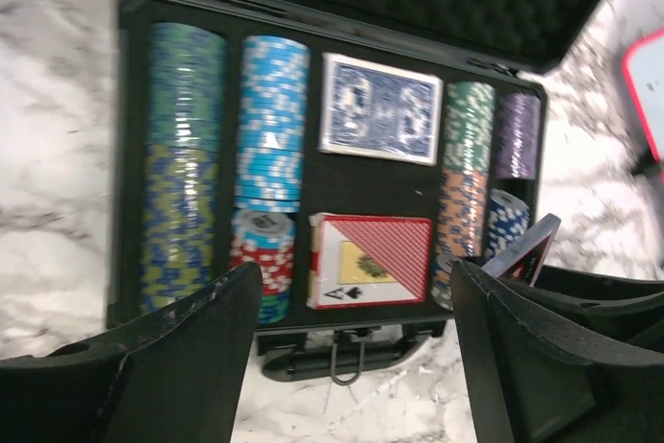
end effector to the case at 471,33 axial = 0.24 m
the case at 471,33 side-to-side offset = right 0.08 m
